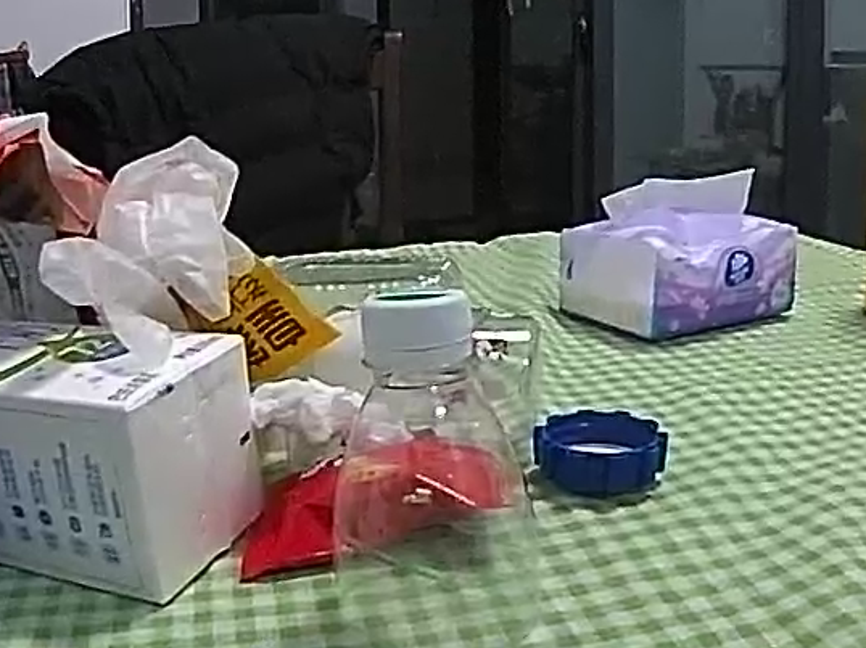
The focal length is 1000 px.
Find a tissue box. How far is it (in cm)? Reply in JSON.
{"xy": [675, 275], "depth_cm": 58.0}
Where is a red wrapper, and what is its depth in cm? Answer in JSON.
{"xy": [292, 531], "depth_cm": 33.2}
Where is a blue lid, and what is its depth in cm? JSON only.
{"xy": [601, 452], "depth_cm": 40.2}
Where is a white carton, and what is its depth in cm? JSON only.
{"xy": [65, 438], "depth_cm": 28.6}
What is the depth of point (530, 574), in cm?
29.2
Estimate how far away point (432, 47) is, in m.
3.671
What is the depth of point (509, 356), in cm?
40.4
